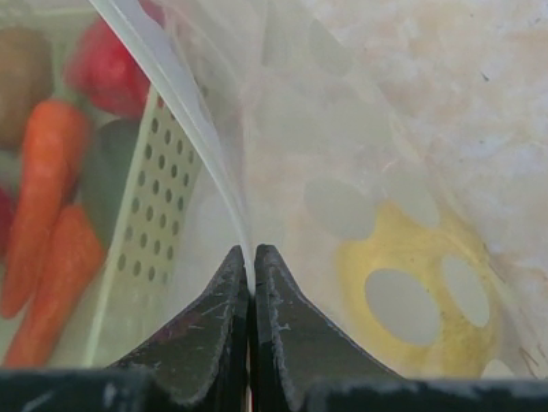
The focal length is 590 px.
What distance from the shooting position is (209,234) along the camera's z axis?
0.36 meters

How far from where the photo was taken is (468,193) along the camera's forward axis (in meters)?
0.32

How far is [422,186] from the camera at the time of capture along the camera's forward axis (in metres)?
0.32

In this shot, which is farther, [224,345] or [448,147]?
[448,147]

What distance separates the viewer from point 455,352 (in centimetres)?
27.7

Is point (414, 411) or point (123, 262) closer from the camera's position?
point (414, 411)

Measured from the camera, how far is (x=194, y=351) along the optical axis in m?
0.08

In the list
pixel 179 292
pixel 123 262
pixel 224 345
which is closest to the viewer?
pixel 224 345

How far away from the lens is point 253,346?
10.5cm

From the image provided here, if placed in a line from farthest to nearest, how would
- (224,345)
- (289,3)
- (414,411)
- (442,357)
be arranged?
(289,3) → (442,357) → (224,345) → (414,411)

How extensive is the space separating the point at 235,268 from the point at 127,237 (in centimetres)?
21.5

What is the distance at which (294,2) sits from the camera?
15.29 inches

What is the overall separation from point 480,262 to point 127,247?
188 mm

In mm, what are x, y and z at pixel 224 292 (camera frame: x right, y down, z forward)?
(-9, 16, 110)

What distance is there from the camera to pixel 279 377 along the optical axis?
0.07 metres

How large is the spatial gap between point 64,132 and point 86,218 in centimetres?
6.3

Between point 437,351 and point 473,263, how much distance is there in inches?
2.01

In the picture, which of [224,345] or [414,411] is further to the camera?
[224,345]

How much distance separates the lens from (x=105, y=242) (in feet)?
1.17

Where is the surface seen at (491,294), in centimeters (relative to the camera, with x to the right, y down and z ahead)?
(10.7, 4.4, 29.4)

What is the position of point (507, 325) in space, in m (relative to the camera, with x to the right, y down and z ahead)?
(0.114, 0.058, 0.290)

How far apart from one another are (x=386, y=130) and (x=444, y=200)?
53mm

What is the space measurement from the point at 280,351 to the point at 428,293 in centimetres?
21.8
